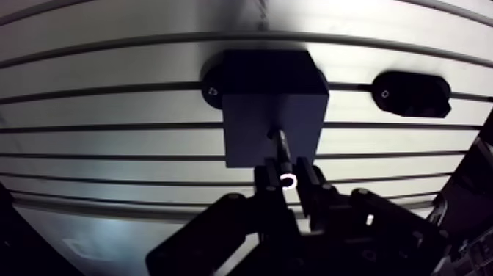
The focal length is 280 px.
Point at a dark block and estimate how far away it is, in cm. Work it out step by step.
Position in the image: (271, 110)
Edge pixels: (218, 108), (326, 108)
Span in the image = 326 - 218 = 108 px
Actual span ≈ 7.7 cm
Depth = focal length · actual span / span in the image = 280 · 7.7 / 108 = 20.0 cm
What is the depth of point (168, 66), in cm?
24.8
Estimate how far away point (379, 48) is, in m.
0.230
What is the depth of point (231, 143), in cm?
21.7
